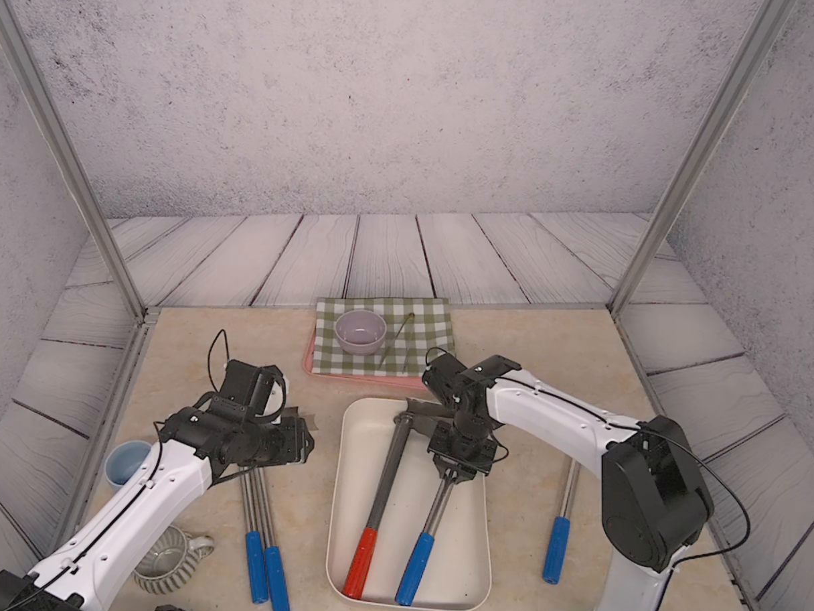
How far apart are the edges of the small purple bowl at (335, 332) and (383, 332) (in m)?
0.11
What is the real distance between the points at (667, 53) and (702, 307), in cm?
45.8
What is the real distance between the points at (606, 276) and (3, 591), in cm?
125.5
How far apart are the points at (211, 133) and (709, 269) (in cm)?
97.0
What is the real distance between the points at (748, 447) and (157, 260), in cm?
122.7
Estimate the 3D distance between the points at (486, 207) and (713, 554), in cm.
76.0
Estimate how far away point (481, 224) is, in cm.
110.7
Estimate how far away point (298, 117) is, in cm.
92.8
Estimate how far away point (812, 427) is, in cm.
74.7
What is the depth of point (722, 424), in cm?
93.4
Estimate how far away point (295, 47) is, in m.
0.84
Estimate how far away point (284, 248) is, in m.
1.15
